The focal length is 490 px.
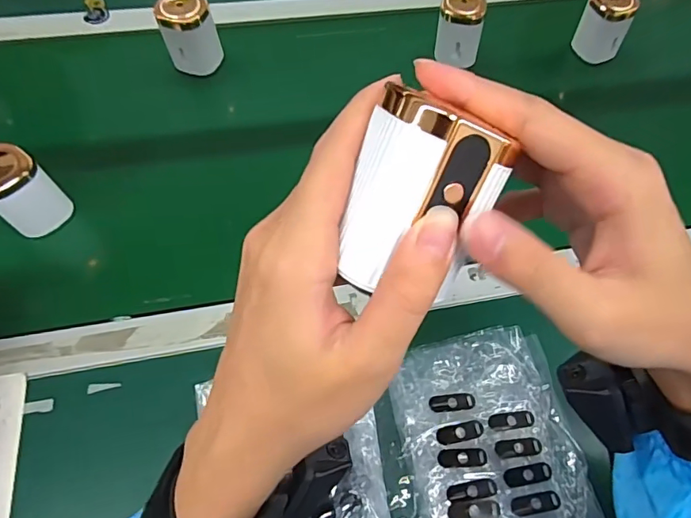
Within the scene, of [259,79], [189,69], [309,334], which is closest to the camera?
[309,334]

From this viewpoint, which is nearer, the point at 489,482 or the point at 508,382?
the point at 489,482

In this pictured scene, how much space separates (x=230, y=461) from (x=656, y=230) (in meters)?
0.193

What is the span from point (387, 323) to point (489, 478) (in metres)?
0.273

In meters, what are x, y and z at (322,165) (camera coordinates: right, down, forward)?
(-0.007, -0.034, 0.188)

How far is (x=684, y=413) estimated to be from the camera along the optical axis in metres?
0.218

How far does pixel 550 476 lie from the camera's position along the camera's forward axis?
37.9 cm

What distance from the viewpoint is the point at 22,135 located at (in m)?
0.715

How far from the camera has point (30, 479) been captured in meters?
0.419

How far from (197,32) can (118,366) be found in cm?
39.4

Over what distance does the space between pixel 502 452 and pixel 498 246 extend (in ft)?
0.937

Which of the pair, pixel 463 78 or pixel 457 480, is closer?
pixel 463 78

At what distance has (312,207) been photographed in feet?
0.601

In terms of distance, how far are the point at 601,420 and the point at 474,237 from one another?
0.537ft

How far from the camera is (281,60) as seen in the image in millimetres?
728

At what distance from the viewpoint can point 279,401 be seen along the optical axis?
0.625ft

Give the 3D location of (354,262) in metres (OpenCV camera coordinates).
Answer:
(0.005, 0.002, 0.188)

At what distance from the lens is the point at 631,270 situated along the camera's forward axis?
0.175 m

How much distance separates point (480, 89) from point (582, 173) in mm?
50

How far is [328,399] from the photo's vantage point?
187mm

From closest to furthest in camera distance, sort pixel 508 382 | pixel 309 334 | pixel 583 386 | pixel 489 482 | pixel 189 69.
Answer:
1. pixel 309 334
2. pixel 583 386
3. pixel 489 482
4. pixel 508 382
5. pixel 189 69

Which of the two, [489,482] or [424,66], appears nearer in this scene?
[424,66]

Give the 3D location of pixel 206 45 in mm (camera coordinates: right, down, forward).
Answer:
(-161, -255, 626)
